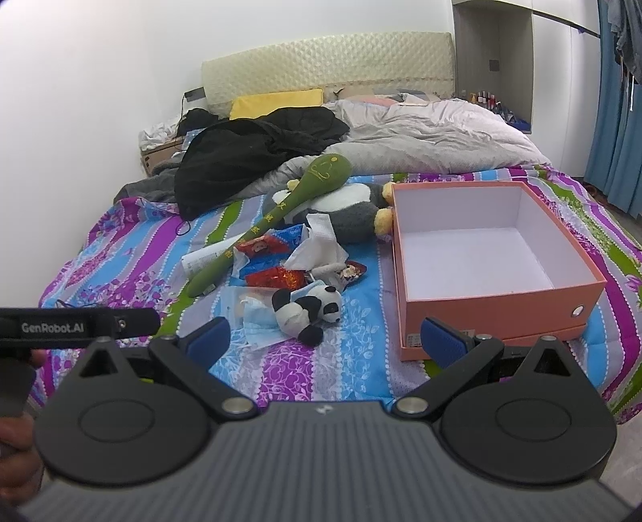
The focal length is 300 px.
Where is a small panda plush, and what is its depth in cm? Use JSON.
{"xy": [297, 316], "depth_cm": 43.3}
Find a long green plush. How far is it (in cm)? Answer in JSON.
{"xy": [328, 171], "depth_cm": 61.5}
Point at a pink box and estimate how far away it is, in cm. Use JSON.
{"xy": [484, 258], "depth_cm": 53.7}
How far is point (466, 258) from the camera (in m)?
0.546
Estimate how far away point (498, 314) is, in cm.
32.0
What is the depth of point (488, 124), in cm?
108.9
